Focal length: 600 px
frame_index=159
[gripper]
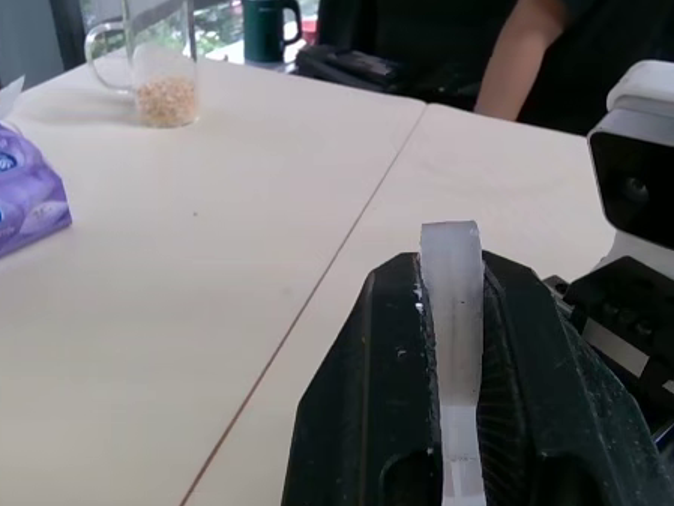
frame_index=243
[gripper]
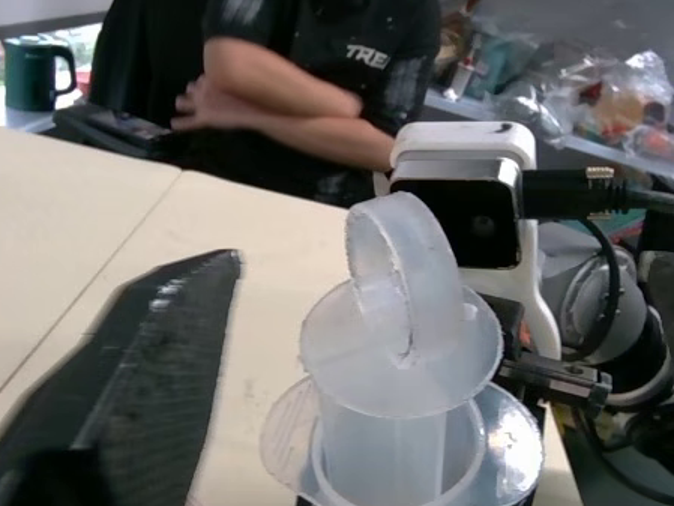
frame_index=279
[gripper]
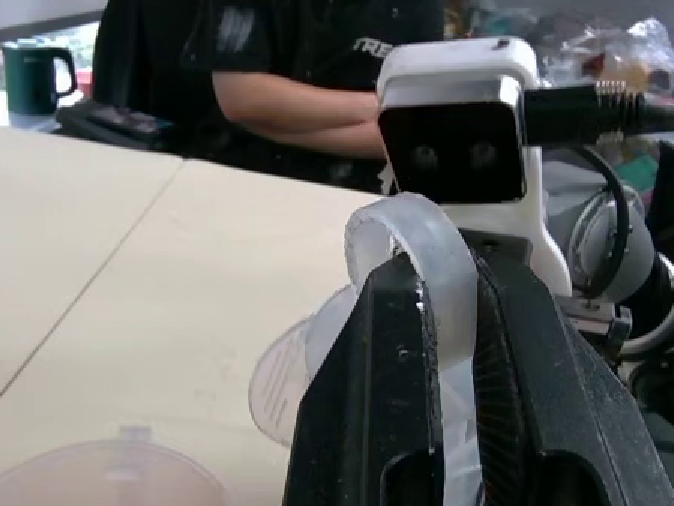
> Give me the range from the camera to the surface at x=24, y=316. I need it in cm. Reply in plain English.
The camera's distance to the surface at x=24, y=316 comes out to 41.0 centimetres.
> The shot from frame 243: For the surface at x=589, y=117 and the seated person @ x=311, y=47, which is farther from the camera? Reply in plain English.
Measured from the camera, the farther of the surface at x=589, y=117 and the seated person @ x=311, y=47 is the surface at x=589, y=117.
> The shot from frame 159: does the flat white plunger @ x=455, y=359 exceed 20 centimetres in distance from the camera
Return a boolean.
False
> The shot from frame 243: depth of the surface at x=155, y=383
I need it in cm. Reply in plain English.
Looking through the camera, the surface at x=155, y=383 is about 7.2 centimetres away.
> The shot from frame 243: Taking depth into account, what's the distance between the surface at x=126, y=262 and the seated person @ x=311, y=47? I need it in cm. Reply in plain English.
The seated person @ x=311, y=47 lies at a distance from the surface at x=126, y=262 of about 57.2 centimetres.
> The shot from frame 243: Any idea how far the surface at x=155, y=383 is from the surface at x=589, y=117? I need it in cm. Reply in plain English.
The real-world distance between the surface at x=155, y=383 and the surface at x=589, y=117 is approximately 165.8 centimetres.
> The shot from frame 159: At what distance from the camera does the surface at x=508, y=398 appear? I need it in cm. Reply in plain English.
The depth of the surface at x=508, y=398 is 6.4 centimetres.
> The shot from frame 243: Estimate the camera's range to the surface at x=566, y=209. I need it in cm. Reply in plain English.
Measured from the camera, the surface at x=566, y=209 is 19.2 centimetres away.
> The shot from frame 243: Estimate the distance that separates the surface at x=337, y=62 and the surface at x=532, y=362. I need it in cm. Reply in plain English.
The actual distance between the surface at x=337, y=62 and the surface at x=532, y=362 is close to 83.3 centimetres.
